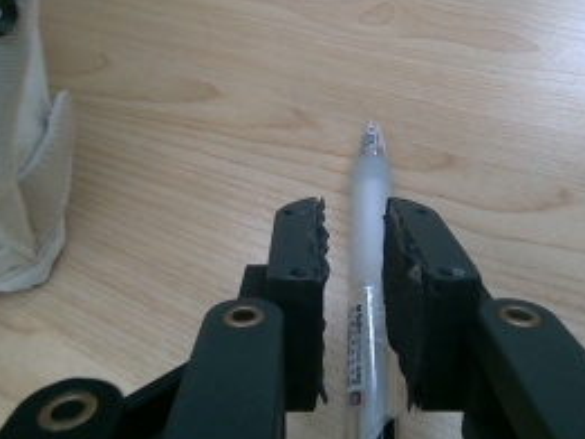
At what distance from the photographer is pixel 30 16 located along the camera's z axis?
8.7cm

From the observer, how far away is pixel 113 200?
154mm

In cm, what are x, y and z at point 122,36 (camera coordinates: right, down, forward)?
(-6.8, -7.3, 19.6)

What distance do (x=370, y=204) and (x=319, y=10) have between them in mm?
104

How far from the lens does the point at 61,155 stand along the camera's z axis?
0.444 feet

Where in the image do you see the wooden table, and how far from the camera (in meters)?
(568, 75), 0.155 meters

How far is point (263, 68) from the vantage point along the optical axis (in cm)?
17.6

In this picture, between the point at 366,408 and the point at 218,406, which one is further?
the point at 366,408

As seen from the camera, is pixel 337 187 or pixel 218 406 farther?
pixel 337 187

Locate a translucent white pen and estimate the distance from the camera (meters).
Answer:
(368, 182), 0.126 meters

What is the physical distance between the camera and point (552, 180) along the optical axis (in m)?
0.136

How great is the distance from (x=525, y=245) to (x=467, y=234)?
15mm

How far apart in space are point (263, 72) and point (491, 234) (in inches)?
3.80

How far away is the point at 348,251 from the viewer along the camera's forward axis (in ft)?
0.390

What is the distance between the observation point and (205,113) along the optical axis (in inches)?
6.61

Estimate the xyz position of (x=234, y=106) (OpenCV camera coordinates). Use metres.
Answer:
(-0.020, -0.039, 0.168)

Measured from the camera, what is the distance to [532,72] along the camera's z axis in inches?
6.19

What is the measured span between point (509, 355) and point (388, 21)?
0.493 feet

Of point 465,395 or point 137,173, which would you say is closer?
point 465,395
